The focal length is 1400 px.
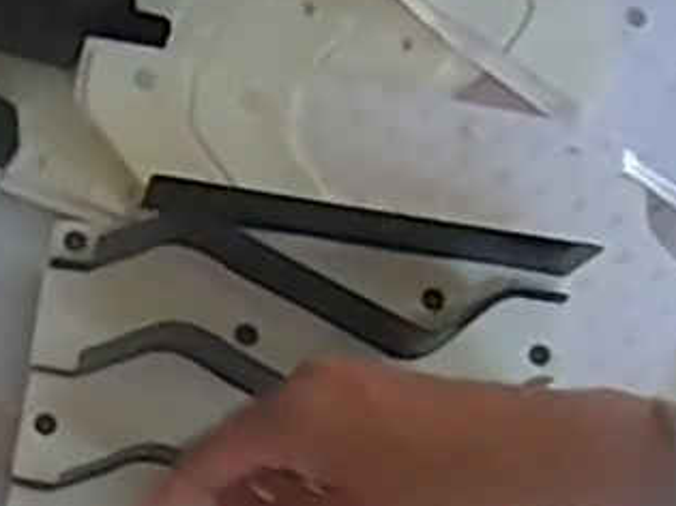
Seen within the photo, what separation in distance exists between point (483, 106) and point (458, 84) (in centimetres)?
2.9

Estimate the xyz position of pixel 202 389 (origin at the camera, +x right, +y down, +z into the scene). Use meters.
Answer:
(-0.064, 0.065, 0.672)

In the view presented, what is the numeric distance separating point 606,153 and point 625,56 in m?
0.07

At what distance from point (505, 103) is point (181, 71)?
6.81 inches

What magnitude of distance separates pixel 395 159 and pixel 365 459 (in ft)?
0.95

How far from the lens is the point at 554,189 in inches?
29.25

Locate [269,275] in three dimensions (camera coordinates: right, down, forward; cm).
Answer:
(-3.4, 1.1, 68.9)

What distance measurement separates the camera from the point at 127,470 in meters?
0.64

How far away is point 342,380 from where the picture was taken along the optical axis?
46.6 centimetres

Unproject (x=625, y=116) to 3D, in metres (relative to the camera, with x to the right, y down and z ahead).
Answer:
(0.145, -0.069, 0.786)

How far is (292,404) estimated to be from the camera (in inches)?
18.17

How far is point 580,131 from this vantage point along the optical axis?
0.76m

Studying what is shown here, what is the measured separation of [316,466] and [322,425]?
1.4cm

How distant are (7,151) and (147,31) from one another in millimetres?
94

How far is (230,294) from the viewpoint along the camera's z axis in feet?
2.25

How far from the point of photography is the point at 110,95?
2.306ft

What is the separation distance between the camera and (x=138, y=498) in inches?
25.09

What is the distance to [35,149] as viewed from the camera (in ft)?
2.29
